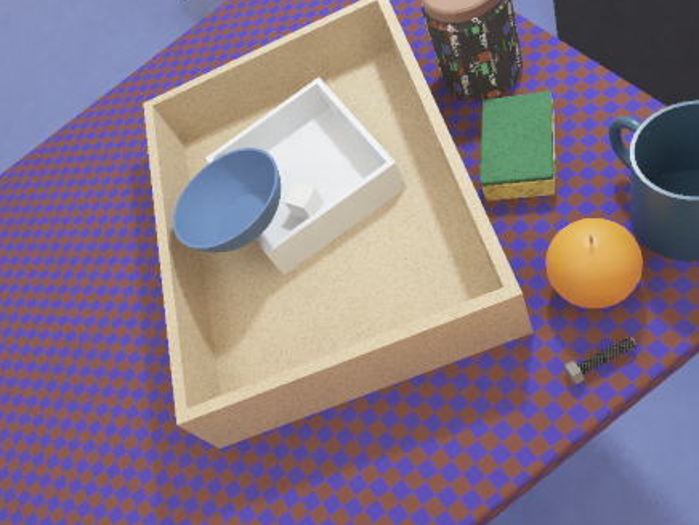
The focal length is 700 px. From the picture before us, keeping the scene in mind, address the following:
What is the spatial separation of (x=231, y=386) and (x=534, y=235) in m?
0.316

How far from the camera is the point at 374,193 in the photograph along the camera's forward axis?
0.692 metres

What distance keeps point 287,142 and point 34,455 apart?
0.426m

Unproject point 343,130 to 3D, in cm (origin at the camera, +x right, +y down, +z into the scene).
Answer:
(-0.6, -14.5, 77.4)

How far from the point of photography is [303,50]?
78.5 cm

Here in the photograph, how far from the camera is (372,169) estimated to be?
73.4 cm

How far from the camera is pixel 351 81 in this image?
2.662 feet

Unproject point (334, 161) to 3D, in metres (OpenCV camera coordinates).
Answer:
(-0.017, -0.109, 0.757)

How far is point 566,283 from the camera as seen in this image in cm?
55.6

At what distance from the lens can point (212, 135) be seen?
84.5 centimetres

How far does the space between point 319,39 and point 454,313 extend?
38.6 cm

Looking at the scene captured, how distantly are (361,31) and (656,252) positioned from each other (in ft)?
1.301

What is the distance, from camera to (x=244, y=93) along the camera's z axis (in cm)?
81.4

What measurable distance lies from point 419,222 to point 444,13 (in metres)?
0.194

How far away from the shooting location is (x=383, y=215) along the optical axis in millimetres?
704

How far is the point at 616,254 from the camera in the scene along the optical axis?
54.1 centimetres

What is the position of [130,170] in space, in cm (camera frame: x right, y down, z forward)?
(-27.3, -11.4, 86.8)

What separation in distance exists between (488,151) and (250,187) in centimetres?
23.7
